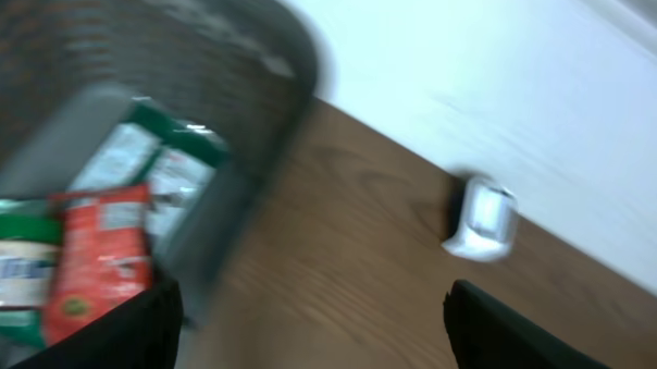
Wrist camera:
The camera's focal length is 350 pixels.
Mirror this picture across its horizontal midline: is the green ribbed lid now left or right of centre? Left
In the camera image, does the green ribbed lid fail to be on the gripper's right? Yes
